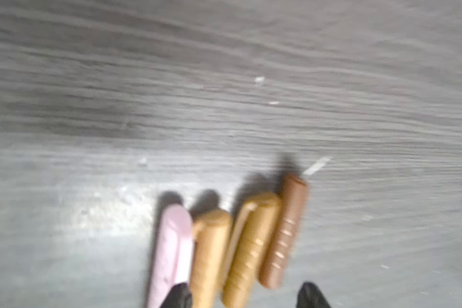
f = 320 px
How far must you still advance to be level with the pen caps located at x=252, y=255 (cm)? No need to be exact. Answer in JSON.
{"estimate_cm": 5}

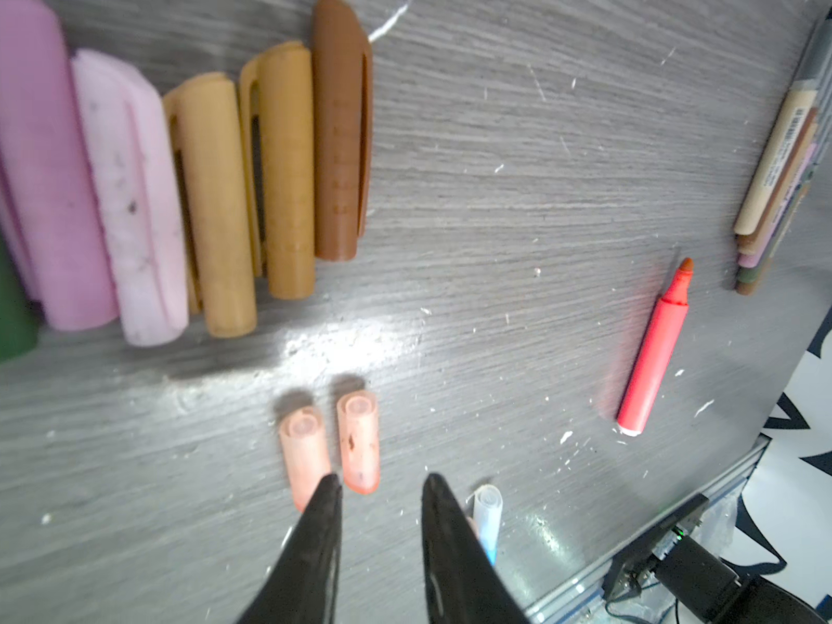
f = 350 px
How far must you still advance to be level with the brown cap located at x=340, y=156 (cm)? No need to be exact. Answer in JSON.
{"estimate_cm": 3}

